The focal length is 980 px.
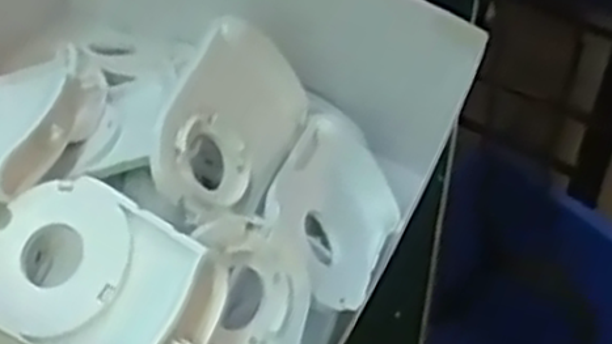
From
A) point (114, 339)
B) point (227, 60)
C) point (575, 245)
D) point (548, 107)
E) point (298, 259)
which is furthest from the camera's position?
point (548, 107)

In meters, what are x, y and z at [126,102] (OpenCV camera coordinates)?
(-0.072, -0.028, 0.390)

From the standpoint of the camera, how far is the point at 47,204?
0.323 metres

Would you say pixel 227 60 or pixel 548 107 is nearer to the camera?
pixel 227 60

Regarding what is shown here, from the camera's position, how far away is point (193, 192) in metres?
0.344

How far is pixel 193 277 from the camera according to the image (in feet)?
0.975

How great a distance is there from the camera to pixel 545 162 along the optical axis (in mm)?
1484

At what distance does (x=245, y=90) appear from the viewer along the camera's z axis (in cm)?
38.0

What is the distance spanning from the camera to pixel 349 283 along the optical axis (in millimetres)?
370

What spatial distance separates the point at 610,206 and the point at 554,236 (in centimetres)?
50.1

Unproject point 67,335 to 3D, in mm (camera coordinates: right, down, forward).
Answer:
(-74, 51, 303)

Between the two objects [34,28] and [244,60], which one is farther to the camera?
[34,28]

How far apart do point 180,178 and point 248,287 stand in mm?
45

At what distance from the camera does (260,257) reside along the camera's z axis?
1.070 feet

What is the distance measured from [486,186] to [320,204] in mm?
823

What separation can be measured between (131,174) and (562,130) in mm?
1196

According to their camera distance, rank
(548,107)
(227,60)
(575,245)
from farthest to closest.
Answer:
1. (548,107)
2. (575,245)
3. (227,60)

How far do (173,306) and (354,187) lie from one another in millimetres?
123

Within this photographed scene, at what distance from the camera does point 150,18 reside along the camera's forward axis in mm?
460

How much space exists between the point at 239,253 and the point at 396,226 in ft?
0.342

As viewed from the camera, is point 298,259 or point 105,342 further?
point 298,259

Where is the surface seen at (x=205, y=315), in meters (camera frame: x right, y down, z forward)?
(-0.031, 0.044, 0.301)

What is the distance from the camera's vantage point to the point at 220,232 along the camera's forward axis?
32.1 cm
